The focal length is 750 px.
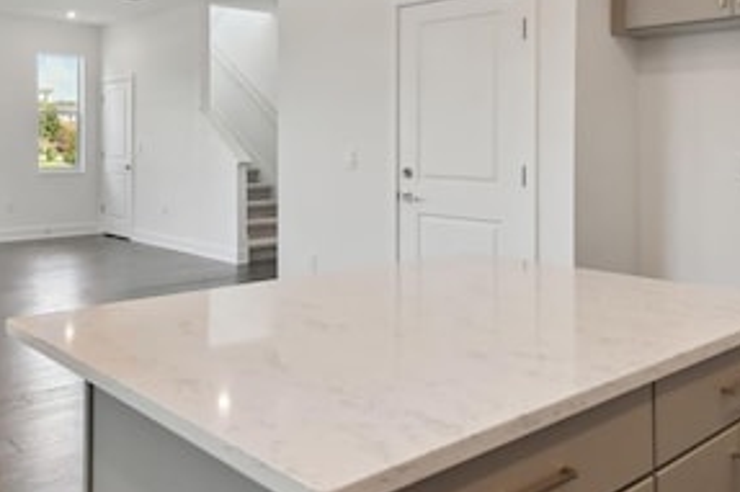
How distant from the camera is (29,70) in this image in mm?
8549

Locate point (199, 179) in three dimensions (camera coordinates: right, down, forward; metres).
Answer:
(-1.86, -0.74, 7.97)

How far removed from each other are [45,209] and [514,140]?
6950mm

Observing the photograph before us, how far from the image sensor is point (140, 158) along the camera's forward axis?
874cm

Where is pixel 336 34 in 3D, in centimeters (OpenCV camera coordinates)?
(-22, -134, 464)

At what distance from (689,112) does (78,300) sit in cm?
430

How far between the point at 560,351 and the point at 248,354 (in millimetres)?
558

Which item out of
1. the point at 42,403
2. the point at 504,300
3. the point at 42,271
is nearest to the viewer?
the point at 504,300

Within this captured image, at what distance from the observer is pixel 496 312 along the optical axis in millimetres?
1742

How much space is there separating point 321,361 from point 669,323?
2.55 feet

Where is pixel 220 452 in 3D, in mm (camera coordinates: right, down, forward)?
(-197, 259, 990)

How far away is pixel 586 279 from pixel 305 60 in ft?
10.4

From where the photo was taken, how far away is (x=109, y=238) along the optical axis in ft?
29.7

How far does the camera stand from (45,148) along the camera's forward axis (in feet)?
29.2

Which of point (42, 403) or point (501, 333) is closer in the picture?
point (501, 333)

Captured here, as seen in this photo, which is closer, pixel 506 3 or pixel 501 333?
pixel 501 333

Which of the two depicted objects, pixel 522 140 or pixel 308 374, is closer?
pixel 308 374

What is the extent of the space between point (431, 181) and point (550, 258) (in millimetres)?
812

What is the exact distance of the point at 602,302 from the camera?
188 cm

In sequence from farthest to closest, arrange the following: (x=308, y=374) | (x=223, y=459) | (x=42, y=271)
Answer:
(x=42, y=271) > (x=308, y=374) > (x=223, y=459)

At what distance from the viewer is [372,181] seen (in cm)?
458

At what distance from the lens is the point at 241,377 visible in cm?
123

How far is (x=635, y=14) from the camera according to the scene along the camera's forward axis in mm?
3663
